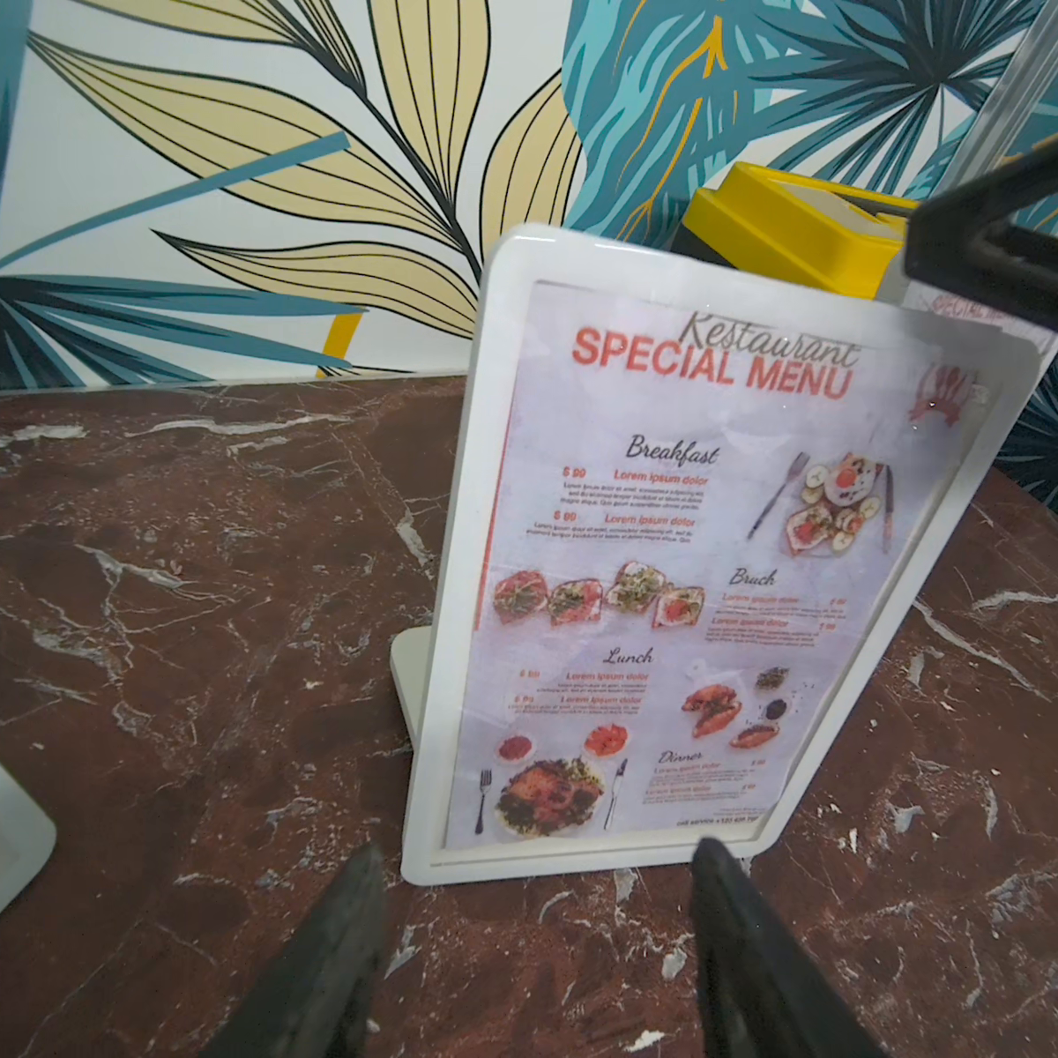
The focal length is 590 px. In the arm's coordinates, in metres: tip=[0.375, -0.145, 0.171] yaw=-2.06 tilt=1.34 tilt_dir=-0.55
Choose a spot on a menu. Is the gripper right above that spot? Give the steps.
Menu: pixel (681, 569)
Going straight down, the gripper lands: below the image
Offset right in the image ≈ 0.050 m
Offset up in the image ≈ 0.091 m
Image right, in the arm's axes = (cos(yaw), sin(yaw)) = (cos(-2.06), sin(-2.06)) = (-0.470, -0.883)
Image up, in the arm's axes = (-sin(yaw), cos(yaw)) = (0.883, -0.470)
Move = offset right · image right + offset up · image up = 0.050 · (-0.470, -0.883) + 0.091 · (0.883, -0.470) = (0.057, -0.087) m
Goal = tip + move = (0.375, -0.145) + (0.057, -0.087) = (0.432, -0.232) m
Distance to move = √(0.057² + (-0.087)²) = 0.104 m
Lined up (within 0.02 m)? 0.104 ≥ 0.02, so no
